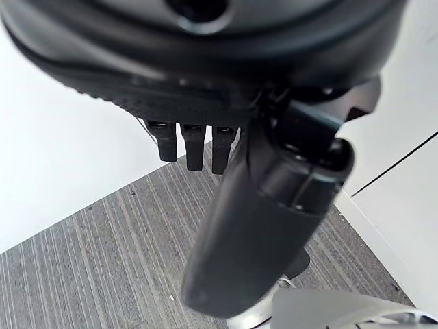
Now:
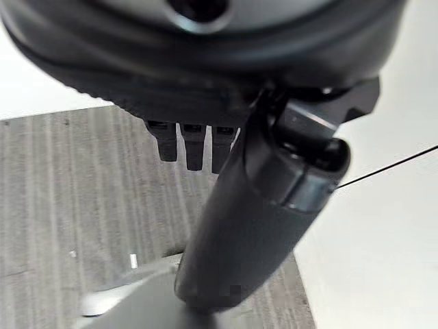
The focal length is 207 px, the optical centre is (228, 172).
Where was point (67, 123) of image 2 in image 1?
[134, 193]
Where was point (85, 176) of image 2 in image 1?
[160, 230]
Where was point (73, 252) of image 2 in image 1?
[171, 297]
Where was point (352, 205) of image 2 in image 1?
[401, 182]
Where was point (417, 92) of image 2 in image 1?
[416, 80]
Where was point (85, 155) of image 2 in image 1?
[154, 214]
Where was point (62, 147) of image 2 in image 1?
[136, 213]
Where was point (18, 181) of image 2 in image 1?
[113, 251]
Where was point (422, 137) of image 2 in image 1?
out of view
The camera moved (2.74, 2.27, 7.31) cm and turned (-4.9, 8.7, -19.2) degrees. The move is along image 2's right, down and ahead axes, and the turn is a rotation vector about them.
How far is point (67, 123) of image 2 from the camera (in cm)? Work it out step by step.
Same point in image 1: (134, 193)
Lens distortion: small
Without the rotation = (134, 193) rotated by (4.9, -8.7, 19.2) degrees = (94, 136)
Parallax in x = 94 - 67 = 27 px
Pixels from centre = 94 - 228 = -134 px
Depth = (focal length * move right - pixels from centre * move ahead) / parallax = (207 * 2.74 - (-134) * 7.31) / 27 = (567.18 - (-979.54)) / 27 = 1546.72 / 27 = 57.3 cm
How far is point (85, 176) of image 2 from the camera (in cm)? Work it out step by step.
Same point in image 1: (160, 230)
Lens distortion: small
Without the rotation = (160, 230) rotated by (4.9, -8.7, 19.2) degrees = (111, 183)
Parallax in x = 111 - 85 = 26 px
Pixels from centre = 111 - 228 = -117 px
Depth = (focal length * move right - pixels from centre * move ahead) / parallax = (207 * 2.74 - (-117) * 7.31) / 26 = (567.18 - (-855.27)) / 26 = 1422.45 / 26 = 54.7 cm
